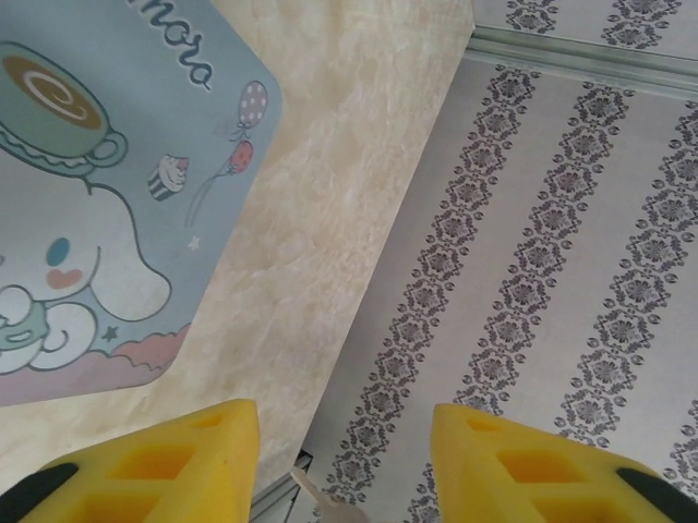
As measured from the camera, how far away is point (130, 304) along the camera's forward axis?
14.2 centimetres

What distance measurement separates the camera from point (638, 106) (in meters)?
0.614

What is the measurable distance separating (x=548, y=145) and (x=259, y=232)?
51.9 cm

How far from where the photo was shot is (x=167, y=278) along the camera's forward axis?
0.153m

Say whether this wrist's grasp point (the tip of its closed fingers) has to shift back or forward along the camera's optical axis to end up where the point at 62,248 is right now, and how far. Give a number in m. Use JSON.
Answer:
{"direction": "forward", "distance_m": 0.020}

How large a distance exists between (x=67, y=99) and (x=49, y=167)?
0.017 m

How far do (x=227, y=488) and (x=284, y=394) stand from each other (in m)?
0.444

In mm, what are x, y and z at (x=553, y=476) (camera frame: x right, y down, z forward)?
(35, 35, 69)

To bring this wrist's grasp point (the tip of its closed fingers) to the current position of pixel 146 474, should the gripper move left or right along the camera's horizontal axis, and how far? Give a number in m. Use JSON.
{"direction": "left", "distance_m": 0.034}

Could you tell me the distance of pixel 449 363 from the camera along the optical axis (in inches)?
25.65

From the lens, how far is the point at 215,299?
12.25 inches

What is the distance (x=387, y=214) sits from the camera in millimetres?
589

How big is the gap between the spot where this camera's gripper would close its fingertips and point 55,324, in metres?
0.088

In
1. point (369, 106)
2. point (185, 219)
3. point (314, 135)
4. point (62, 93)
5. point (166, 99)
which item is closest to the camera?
point (62, 93)

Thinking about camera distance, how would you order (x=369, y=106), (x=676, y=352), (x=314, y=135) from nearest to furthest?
(x=314, y=135), (x=369, y=106), (x=676, y=352)

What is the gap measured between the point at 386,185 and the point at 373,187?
42 millimetres

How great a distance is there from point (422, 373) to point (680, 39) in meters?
0.568

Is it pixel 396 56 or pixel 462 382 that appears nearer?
pixel 396 56

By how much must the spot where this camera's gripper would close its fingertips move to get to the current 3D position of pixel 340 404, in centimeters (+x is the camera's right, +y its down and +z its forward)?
(-0.2, 19.2, 60.0)

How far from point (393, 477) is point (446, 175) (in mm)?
482

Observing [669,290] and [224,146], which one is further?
[669,290]

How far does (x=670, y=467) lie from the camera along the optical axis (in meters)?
0.546

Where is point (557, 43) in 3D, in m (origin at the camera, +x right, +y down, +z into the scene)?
(0.324, -0.333, 0.636)

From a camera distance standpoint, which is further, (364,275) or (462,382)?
(462,382)

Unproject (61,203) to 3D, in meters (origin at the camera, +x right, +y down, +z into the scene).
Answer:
(-0.072, -0.016, 0.109)

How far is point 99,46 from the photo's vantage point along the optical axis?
10.2cm

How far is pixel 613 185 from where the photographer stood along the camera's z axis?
2.006 ft
